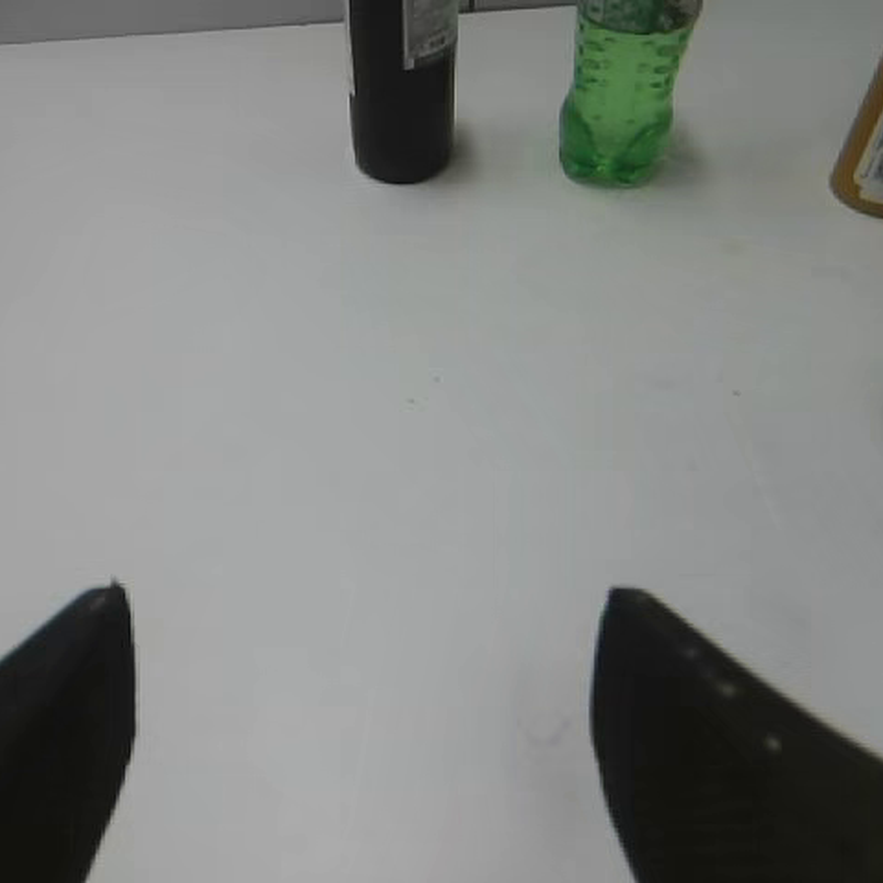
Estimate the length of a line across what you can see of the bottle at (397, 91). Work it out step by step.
True span ≈ 5.7 cm
Edge pixels: (350, 91), (453, 91)
Apparent span = 453 - 350 = 103 px
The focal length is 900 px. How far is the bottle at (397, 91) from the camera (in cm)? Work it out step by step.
Distance from the camera = focal length · true span / apparent span = 900 · 5.7 / 103 = 49.8 cm
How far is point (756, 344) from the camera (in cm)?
43.8
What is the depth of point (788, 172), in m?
0.521
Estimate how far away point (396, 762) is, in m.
0.324
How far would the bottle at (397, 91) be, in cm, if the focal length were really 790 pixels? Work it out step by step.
Distance from the camera = focal length · true span / apparent span = 790 · 5.7 / 103 = 43.7 cm
